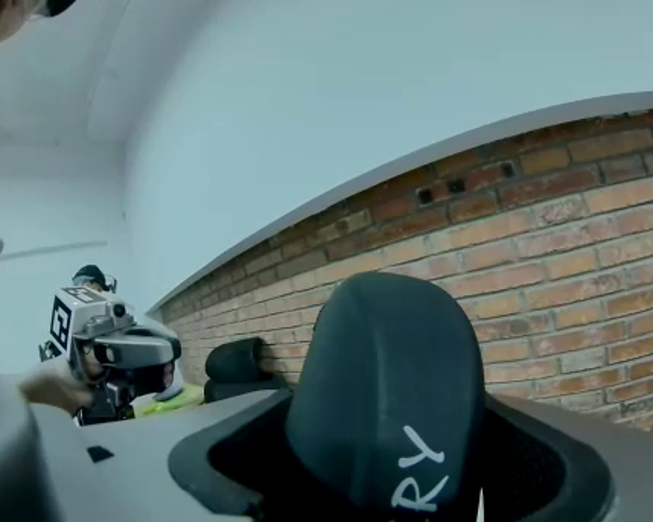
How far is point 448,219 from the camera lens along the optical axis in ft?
1.573

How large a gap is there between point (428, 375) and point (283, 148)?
626 mm

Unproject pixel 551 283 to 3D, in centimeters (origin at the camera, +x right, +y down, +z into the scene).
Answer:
(47.0, 3.9, 34.1)

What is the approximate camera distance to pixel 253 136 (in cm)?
65.8

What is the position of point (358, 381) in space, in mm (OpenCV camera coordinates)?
(10, 44, 77)

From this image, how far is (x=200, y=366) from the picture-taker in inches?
59.01

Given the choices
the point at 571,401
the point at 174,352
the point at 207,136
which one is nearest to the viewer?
the point at 174,352

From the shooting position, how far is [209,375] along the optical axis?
96.9 cm

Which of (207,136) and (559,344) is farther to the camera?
(207,136)

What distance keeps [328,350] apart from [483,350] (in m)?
0.534

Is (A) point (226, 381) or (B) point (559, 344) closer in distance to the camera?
(B) point (559, 344)

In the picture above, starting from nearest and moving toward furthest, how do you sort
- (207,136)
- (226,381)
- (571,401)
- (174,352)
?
(174,352) < (571,401) < (207,136) < (226,381)

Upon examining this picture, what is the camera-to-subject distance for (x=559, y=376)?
1.051 feet

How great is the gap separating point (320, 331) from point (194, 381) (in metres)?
2.121

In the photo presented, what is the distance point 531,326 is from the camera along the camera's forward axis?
1.208 ft

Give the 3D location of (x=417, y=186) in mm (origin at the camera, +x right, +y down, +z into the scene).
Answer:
(214, -185, 517)

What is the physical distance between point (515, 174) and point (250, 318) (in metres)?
1.055

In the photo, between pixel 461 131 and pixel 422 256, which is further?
pixel 422 256

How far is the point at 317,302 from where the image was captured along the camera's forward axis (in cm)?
74.4

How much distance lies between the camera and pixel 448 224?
48.0 centimetres

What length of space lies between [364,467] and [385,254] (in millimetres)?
549

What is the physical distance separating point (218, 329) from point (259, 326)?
0.407 meters

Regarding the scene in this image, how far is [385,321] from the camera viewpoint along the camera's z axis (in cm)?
8.7
